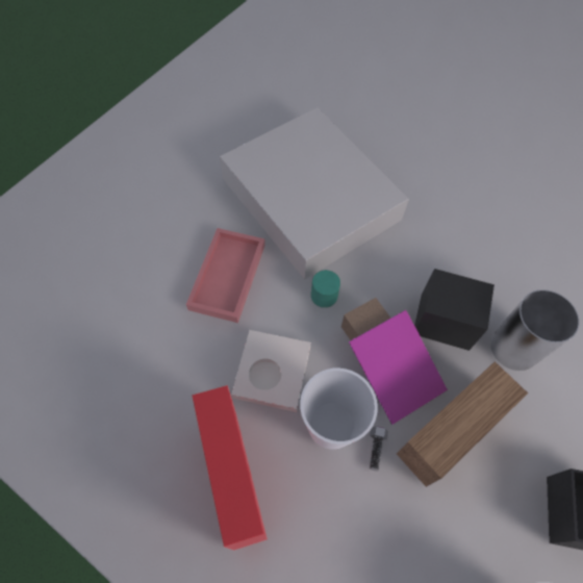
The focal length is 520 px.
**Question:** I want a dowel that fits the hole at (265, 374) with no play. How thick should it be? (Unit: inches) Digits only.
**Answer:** 1.6

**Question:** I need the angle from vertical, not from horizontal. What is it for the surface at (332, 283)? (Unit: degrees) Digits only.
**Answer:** 89

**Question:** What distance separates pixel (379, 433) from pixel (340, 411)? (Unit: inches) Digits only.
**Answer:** 2.2

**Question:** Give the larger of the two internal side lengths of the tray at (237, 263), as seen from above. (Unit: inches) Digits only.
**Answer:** 4.6

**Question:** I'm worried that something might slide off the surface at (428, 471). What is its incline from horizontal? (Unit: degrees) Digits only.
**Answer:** 89

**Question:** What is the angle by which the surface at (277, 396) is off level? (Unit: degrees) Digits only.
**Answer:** 0

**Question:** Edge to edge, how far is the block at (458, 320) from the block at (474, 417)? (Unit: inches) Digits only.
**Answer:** 1.6

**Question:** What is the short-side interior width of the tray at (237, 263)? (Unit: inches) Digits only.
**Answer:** 2.4

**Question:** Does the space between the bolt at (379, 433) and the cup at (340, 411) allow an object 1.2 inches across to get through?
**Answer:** no

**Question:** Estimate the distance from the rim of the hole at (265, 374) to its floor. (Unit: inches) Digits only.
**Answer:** 0.5

